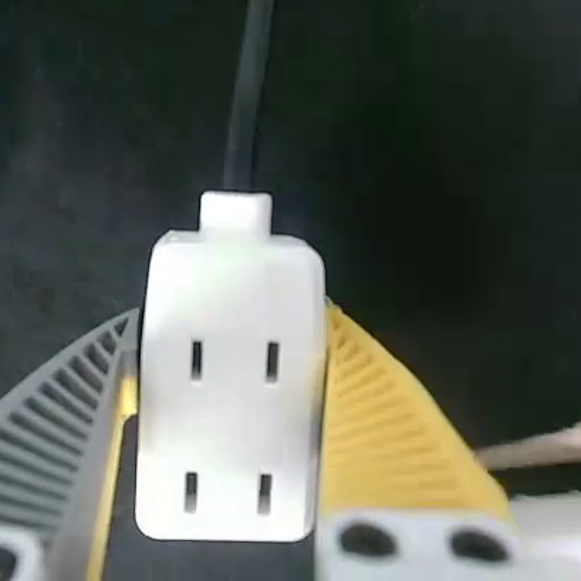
**Question:** What does the socket measure across? Roughly is fine.
**Answer:** 33 millimetres

**Question:** how long the socket is? Roughly is fine.
**Answer:** 63 millimetres

**Question:** How far does the camera sit from the socket? Roughly is fine.
**Answer:** 115 millimetres

